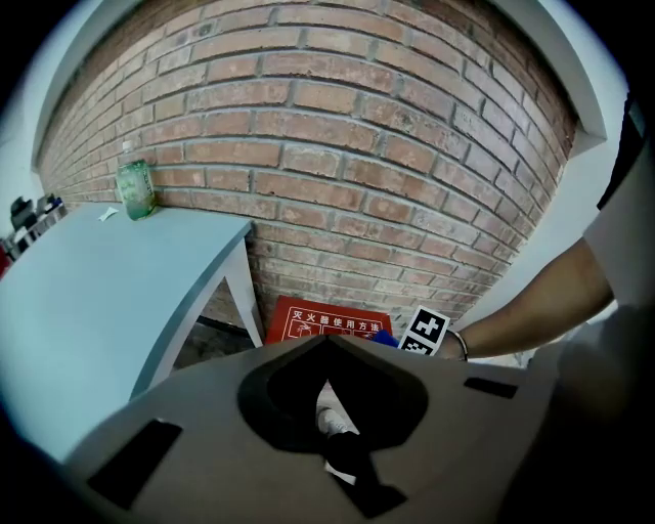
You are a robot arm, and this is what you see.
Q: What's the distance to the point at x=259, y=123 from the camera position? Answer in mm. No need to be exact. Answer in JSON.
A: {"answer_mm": 221}
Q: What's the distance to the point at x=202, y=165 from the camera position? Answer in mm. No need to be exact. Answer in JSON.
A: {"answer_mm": 263}
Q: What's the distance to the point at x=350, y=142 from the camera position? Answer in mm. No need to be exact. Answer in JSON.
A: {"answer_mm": 245}
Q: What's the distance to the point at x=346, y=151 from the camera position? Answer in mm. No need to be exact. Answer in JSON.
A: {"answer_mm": 255}
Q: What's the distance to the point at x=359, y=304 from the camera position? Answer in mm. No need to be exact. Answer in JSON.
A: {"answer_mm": 545}
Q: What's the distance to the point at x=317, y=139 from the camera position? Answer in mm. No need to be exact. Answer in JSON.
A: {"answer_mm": 243}
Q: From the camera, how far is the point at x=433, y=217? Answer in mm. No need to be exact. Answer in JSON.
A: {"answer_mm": 324}
